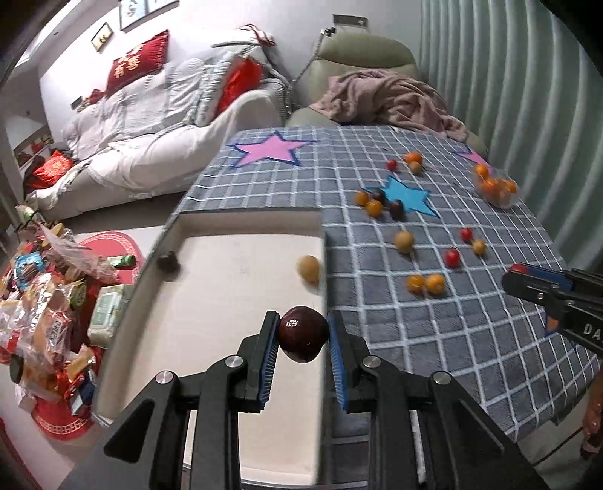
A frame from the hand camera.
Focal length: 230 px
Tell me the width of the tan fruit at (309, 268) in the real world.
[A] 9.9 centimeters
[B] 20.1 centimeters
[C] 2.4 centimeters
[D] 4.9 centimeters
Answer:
[C] 2.4 centimeters
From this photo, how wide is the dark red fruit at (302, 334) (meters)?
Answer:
0.024 meters
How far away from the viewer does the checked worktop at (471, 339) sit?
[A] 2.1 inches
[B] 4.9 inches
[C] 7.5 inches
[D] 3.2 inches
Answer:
[C] 7.5 inches
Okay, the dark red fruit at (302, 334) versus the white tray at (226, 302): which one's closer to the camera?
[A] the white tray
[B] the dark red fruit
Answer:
[B] the dark red fruit
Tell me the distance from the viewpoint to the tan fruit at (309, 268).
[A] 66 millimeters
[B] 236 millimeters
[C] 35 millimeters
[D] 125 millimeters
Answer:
[B] 236 millimeters
